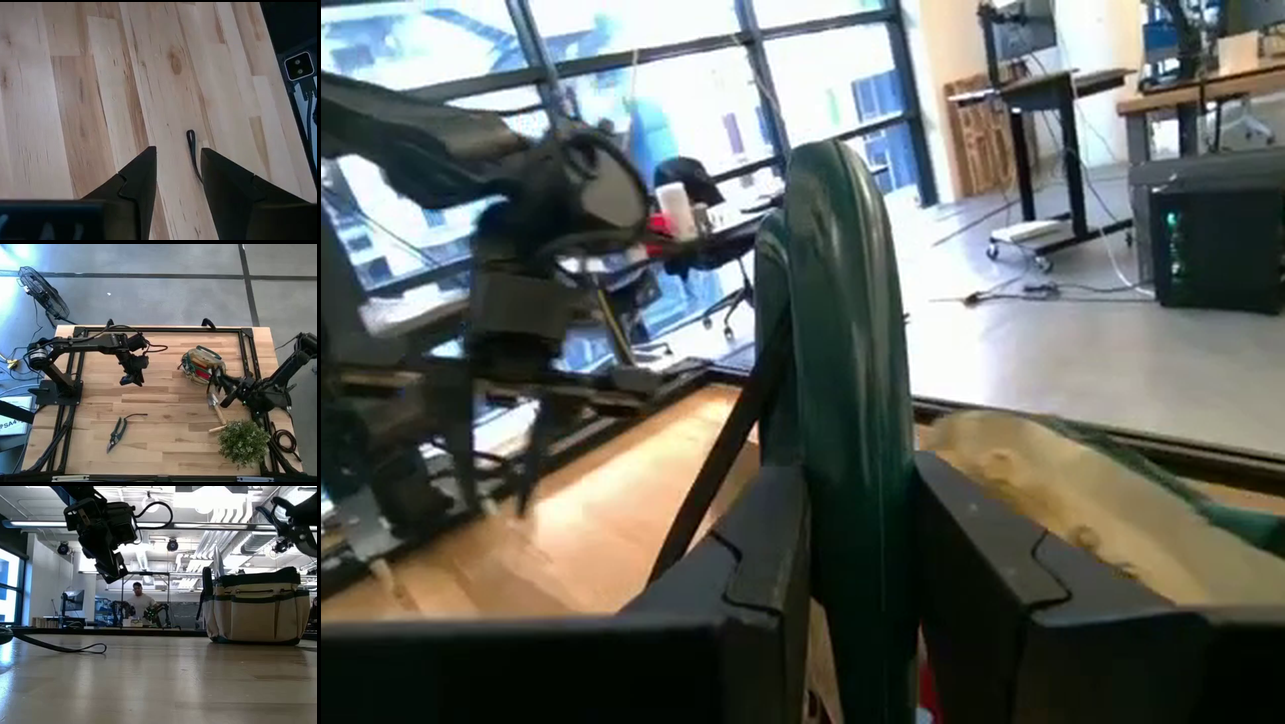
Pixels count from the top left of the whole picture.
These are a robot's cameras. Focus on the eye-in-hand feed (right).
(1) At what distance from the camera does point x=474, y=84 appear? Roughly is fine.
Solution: 11 feet
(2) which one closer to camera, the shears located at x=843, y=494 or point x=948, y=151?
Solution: the shears located at x=843, y=494
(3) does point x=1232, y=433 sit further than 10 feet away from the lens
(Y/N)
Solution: N
